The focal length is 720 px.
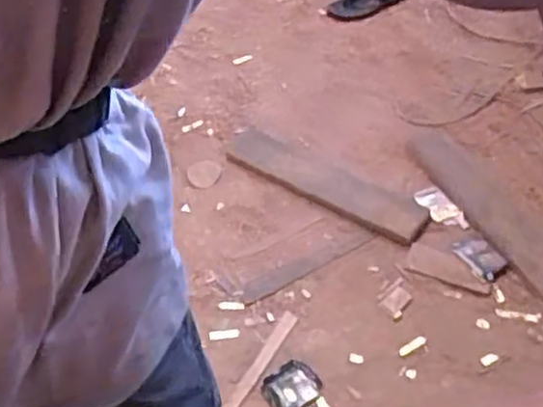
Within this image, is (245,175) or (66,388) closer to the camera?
(66,388)

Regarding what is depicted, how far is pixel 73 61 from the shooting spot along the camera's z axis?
326 millimetres

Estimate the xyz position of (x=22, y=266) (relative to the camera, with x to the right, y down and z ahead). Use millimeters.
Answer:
(-157, 40, 445)

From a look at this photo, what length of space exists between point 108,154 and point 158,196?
0.257 ft

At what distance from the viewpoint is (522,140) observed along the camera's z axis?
6.059ft

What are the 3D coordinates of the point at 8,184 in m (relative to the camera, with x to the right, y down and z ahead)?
(-0.157, -0.011, 0.418)

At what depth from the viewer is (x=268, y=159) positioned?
5.923 feet

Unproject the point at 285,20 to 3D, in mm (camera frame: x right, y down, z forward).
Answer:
(46, -583, 2276)

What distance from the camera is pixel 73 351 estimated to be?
53.5 cm

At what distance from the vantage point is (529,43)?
6.992 feet

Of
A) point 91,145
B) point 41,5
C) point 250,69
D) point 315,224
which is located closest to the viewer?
point 41,5

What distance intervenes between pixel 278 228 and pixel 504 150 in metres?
0.617

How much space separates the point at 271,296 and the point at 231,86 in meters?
0.760

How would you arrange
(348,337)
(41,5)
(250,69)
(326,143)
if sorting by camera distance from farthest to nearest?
(250,69) → (326,143) → (348,337) → (41,5)

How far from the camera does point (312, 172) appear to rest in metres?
1.768

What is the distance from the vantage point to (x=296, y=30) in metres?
2.271

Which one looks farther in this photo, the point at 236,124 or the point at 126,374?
the point at 236,124

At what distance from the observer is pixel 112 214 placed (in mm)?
481

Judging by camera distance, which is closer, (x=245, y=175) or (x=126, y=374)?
(x=126, y=374)

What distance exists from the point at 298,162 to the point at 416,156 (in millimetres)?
293

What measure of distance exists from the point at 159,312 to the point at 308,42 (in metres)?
1.743

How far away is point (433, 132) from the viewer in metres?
1.896

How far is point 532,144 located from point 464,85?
0.288 m
